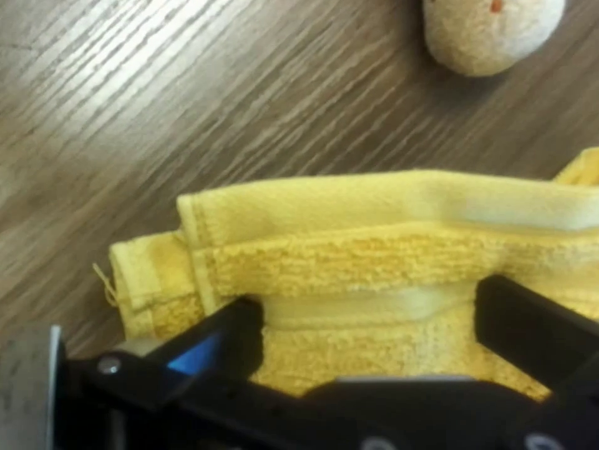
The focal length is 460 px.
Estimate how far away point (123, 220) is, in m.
0.142
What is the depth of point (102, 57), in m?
0.136
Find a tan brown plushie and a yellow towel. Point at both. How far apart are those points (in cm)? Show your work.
Tan brown plushie: pixel (485, 33), depth ≈ 13.4 cm
Yellow towel: pixel (364, 252), depth ≈ 12.8 cm
Gap in the image plane ≈ 7.4 cm
Depth gap = 13.4 - 12.8 = 0.6 cm
Distance = √(gap in the image plane² + depth gap²) = √(7.4² + 0.6²) = 7.4 cm
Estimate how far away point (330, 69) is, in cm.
14.8
